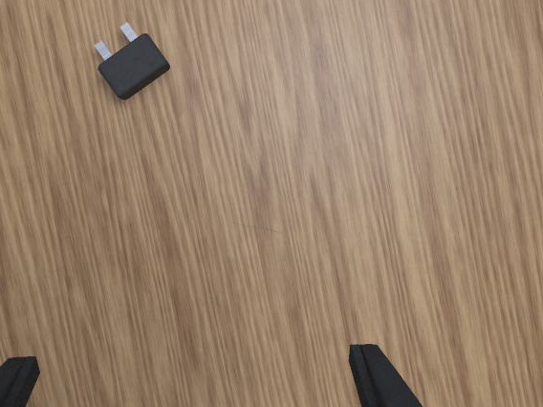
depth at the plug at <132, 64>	34.1 cm
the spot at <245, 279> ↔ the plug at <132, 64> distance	17.4 cm
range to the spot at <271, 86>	37.3 cm
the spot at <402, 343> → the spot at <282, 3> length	26.8 cm
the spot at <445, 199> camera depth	38.9 cm
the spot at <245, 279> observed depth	38.4 cm
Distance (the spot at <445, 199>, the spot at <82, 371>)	29.9 cm
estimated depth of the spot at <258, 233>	38.2 cm
